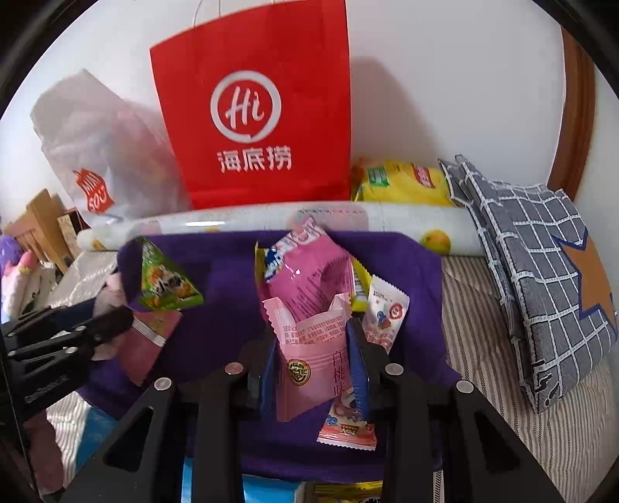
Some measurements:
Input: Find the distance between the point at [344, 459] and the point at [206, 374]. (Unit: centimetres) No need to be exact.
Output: It's about 12 centimetres.
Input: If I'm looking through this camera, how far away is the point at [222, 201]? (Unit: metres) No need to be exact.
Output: The point at [222, 201] sits about 0.30 metres away.
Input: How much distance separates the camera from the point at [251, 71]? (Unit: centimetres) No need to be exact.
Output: Depth: 17 centimetres.
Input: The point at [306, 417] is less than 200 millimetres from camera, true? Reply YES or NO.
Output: YES.
